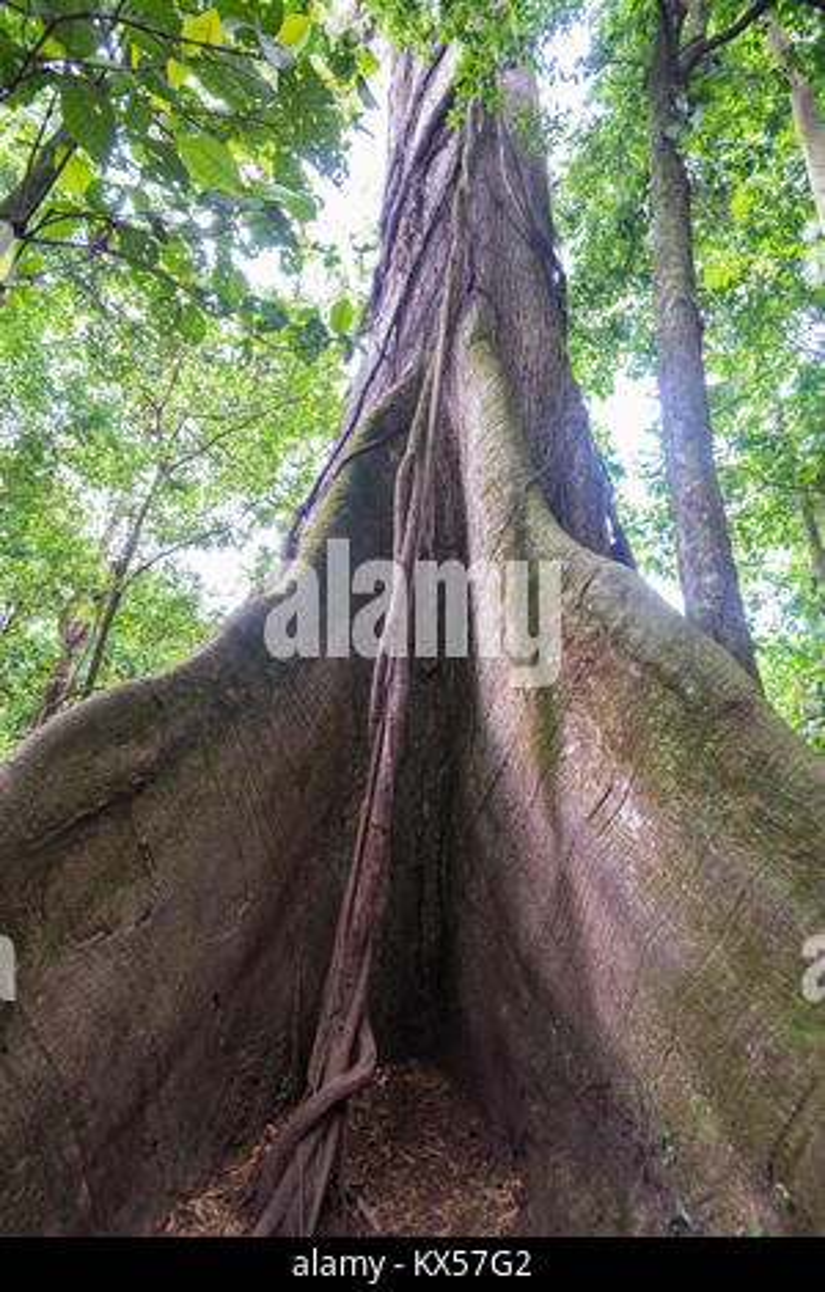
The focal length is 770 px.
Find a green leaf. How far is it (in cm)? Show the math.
Pixel: (89, 116)
Endpoints: (70, 78), (105, 160)
Apparent size = √((105 − 70)² + (160 − 78)²) = 89 px
Physical size ≈ 13.0 cm
Depth = focal length × physical size / apparent size = 770 × 13.0 / 89 = 112.5 cm
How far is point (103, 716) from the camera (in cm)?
134.1
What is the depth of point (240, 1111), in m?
1.327
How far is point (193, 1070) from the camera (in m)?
1.290
